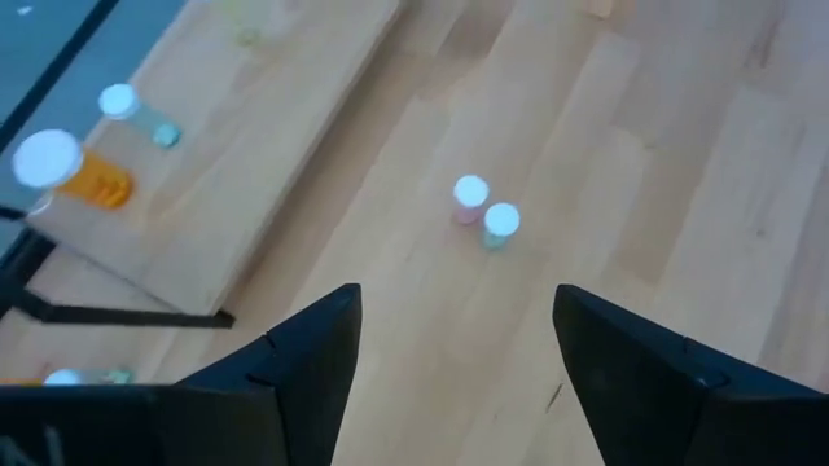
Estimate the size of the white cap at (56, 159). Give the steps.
Physical span ~ 4.9 cm
Endpoints: (13, 159), (82, 159)
Apparent span = 82 - 13 = 69 px
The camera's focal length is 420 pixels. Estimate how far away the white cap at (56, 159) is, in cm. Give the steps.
Distance = focal length * physical span / apparent span = 420 * 4.9 / 69 = 29.8 cm
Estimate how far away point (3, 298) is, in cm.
20.2
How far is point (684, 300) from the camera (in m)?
0.361
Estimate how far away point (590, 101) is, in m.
0.412
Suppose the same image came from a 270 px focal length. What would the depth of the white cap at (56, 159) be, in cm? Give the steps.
Distance = focal length * physical span / apparent span = 270 * 4.9 / 69 = 19.2 cm
